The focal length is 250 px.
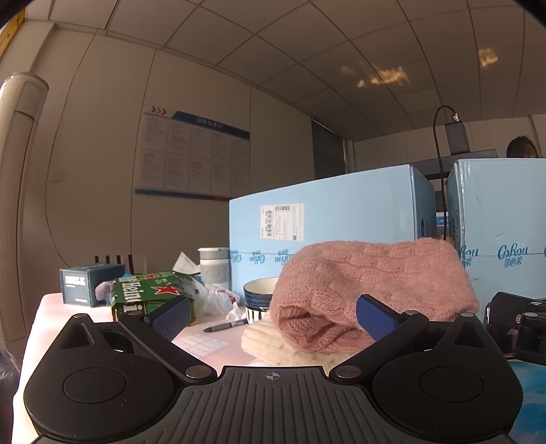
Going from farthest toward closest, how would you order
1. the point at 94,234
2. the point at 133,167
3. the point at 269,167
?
the point at 269,167, the point at 133,167, the point at 94,234

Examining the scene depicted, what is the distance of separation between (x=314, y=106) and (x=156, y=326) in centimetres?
352.9

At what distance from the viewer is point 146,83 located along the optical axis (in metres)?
1.696

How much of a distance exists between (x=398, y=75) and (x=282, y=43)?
1.334 metres

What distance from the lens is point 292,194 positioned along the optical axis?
0.503 meters

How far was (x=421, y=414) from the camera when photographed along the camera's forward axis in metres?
0.039

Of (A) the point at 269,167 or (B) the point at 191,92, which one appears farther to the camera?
(A) the point at 269,167

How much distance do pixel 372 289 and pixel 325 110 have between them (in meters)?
3.519

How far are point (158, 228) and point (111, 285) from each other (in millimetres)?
1468

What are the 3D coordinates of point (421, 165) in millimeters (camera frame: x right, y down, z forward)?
(266, -125, 393)

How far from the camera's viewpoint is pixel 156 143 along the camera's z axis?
1.809 metres

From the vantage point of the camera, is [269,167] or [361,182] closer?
[361,182]

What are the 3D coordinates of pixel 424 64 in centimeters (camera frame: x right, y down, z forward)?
(155.1, -177.3, 184.9)

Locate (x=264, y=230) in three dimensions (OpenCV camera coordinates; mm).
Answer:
(-22, -12, 567)

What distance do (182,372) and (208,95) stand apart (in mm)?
2602

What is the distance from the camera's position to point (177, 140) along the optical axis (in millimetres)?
1956

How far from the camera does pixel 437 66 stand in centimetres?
182.9

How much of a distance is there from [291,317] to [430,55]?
282.2 centimetres

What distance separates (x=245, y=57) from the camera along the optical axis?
2046 mm

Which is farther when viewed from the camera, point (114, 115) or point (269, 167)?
point (269, 167)

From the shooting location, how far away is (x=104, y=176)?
1.511 meters

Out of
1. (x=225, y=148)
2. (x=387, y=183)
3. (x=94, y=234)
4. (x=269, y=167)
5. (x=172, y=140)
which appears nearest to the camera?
(x=387, y=183)

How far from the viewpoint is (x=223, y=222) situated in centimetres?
228.8
